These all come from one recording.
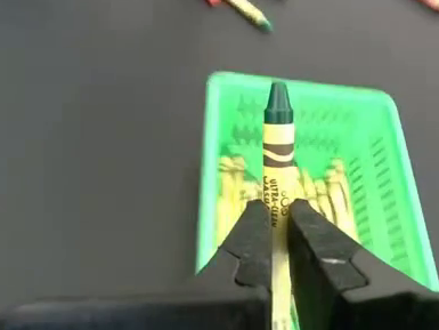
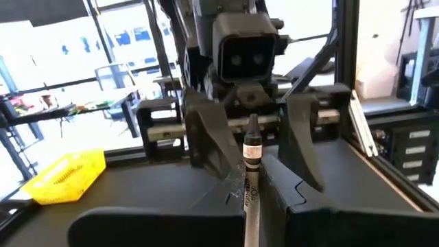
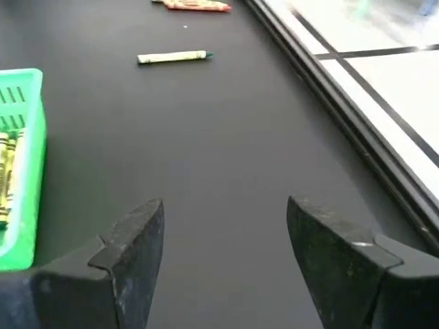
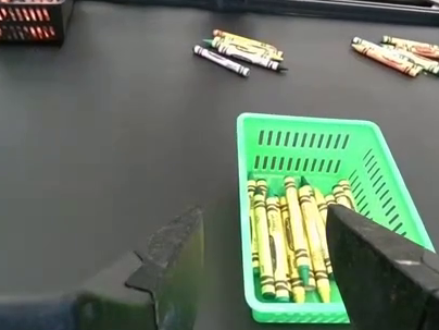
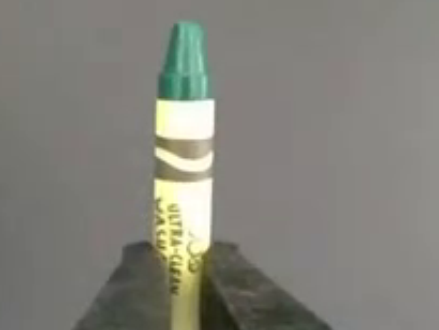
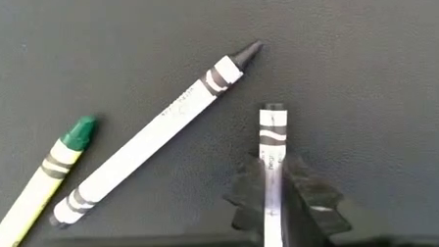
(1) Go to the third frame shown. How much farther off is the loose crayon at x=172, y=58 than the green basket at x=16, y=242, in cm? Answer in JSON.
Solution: {"result_cm": 19.9}
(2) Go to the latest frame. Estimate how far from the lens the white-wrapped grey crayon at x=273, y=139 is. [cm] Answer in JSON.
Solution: {"result_cm": 10.1}
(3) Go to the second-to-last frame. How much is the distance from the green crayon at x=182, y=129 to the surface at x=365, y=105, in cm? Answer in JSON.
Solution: {"result_cm": 14.5}
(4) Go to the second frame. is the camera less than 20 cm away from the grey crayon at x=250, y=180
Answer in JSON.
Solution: {"result": true}
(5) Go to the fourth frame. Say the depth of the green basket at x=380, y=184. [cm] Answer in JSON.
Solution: {"result_cm": 25.5}
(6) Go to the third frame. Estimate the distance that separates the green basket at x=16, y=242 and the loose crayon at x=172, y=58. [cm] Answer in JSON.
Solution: {"result_cm": 26.3}
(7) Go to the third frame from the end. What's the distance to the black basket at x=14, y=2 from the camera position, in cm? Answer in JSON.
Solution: {"result_cm": 38.3}
